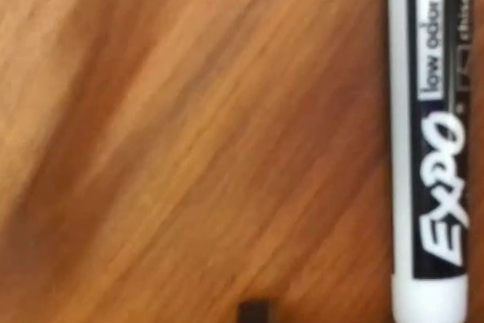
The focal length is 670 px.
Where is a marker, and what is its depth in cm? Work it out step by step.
Location: (432, 302)
Endpoints: (392, 186), (467, 186)
Span in pixels = 467 - 392 = 75 px
True span ≈ 1.6 cm
Depth = focal length * true span / span in pixels = 670 * 1.6 / 75 = 14.3 cm
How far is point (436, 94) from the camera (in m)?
0.140
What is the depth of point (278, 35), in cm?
14.9
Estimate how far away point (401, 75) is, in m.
0.141
